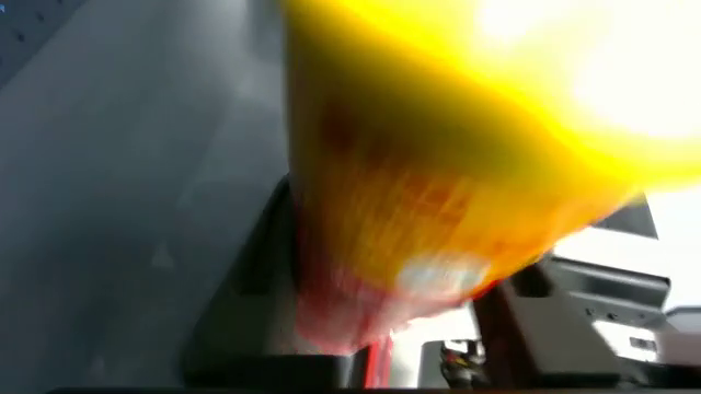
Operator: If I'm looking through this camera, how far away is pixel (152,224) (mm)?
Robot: approximately 222 mm
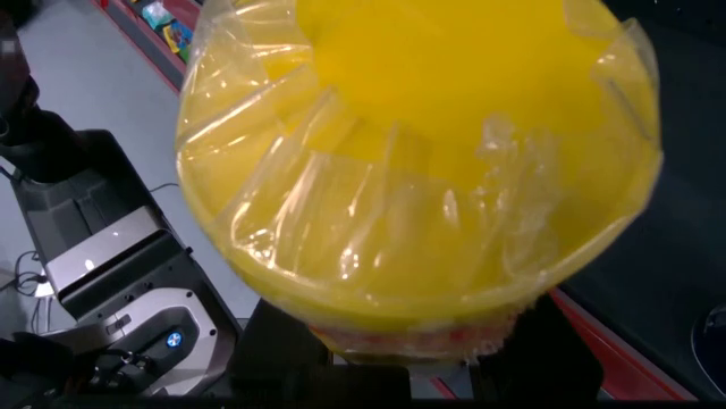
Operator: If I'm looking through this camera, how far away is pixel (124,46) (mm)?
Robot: approximately 2000 mm
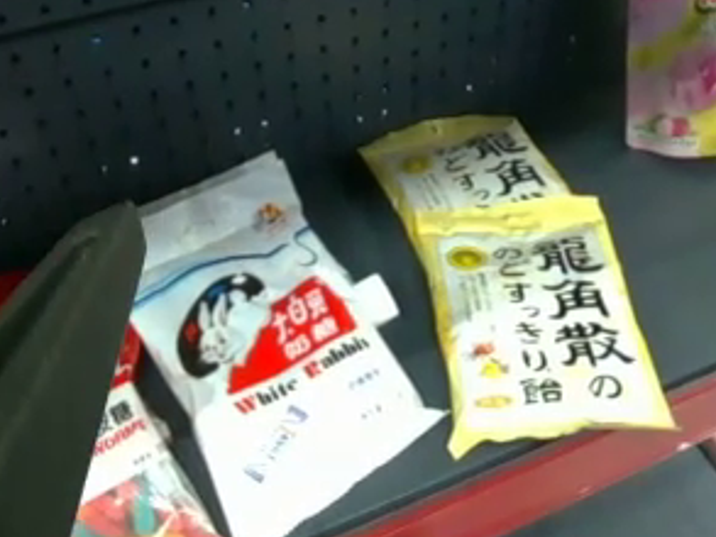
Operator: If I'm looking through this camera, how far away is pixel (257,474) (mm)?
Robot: approximately 437 mm
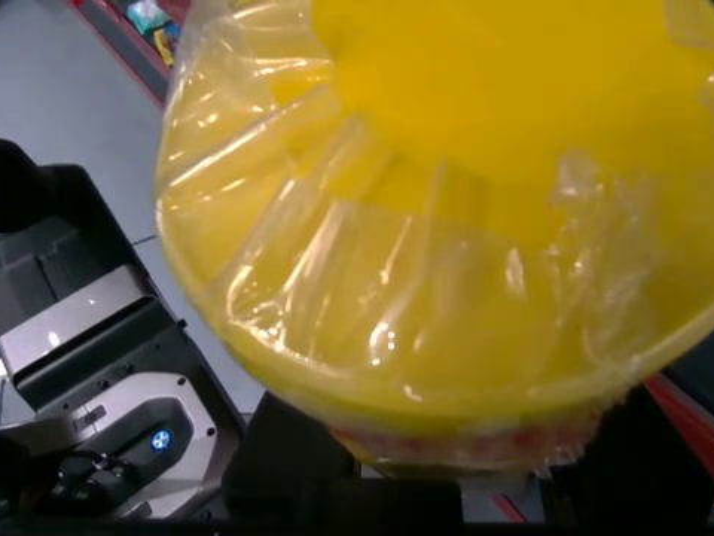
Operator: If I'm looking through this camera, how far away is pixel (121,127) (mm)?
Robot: approximately 1891 mm
